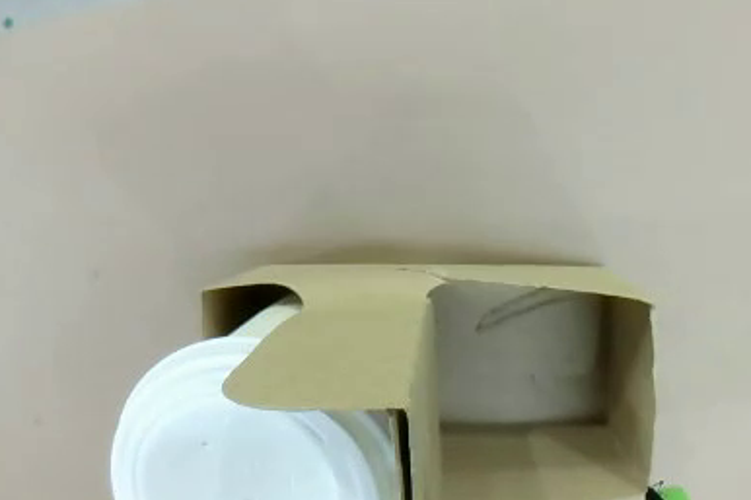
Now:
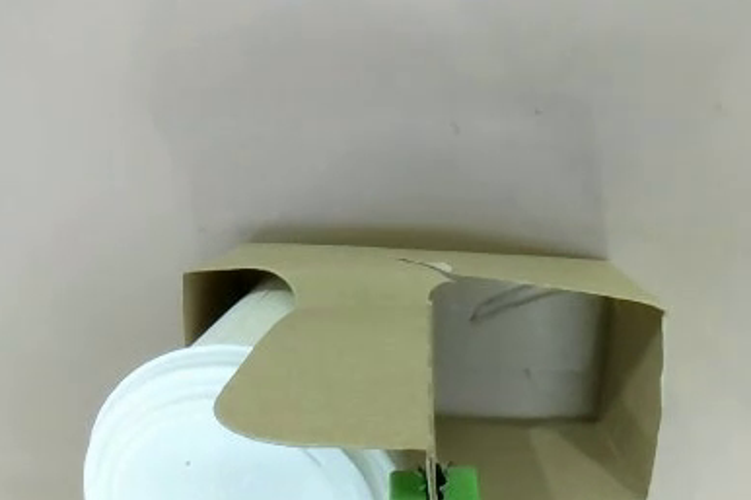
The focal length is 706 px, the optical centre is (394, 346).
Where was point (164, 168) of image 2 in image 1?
[724, 417]
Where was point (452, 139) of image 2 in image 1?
out of view
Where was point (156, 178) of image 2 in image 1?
[717, 426]
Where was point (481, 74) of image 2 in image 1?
out of view
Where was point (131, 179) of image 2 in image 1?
[695, 428]
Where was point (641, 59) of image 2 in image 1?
out of view
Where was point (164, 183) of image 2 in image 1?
[723, 430]
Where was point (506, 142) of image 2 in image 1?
out of view
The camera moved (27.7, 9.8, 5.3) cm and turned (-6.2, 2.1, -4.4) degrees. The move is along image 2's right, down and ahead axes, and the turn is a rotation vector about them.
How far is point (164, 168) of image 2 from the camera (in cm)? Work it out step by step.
Same point in image 1: (724, 417)
Lens distortion: too large to triangulate
Depth by eye ~ 31.8 cm
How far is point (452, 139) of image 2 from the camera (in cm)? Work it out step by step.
Same point in image 1: out of view, so can't triangulate
Depth by eye ~ 31.1 cm
